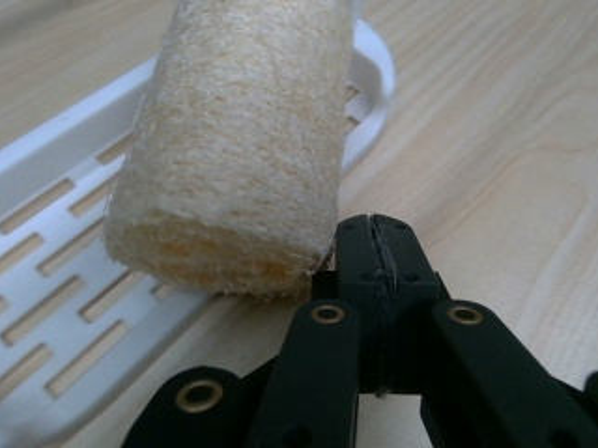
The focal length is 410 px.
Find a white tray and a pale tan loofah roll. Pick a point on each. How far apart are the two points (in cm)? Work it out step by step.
White tray: at (58, 322), depth ~ 10.4 cm
Pale tan loofah roll: at (223, 210), depth ~ 7.9 cm
Offset in the image plane ~ 5.7 cm
Depth offset = 10.4 - 7.9 = 2.5 cm
Straight-line distance = sqrt(offset in the image plane**2 + depth offset**2) = sqrt(5.7**2 + 2.5**2) = 6.2 cm
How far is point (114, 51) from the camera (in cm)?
14.5
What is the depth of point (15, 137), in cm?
12.7
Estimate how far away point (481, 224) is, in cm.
13.2
